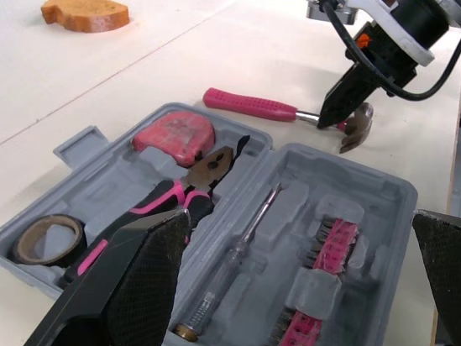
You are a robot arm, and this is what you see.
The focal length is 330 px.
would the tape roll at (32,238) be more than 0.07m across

No.

